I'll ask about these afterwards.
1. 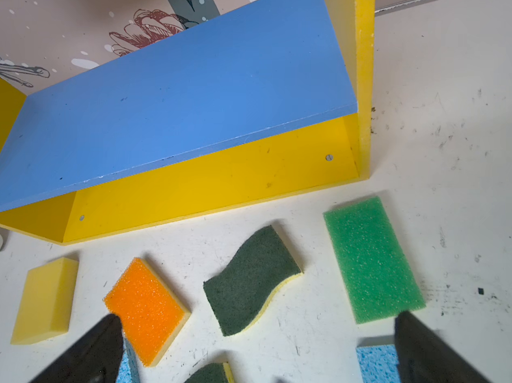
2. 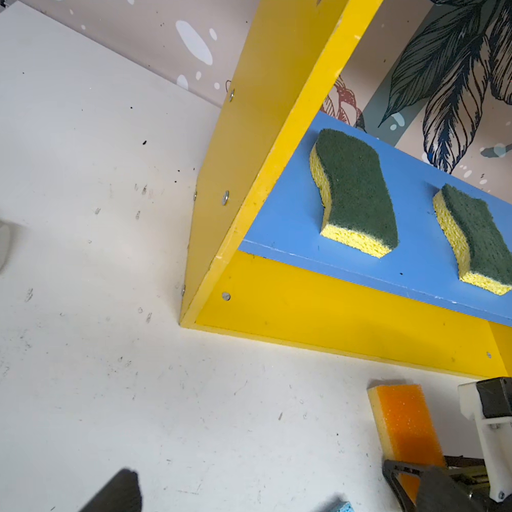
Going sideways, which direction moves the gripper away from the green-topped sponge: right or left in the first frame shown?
Left.
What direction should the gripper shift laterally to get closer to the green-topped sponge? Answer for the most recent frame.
Right.
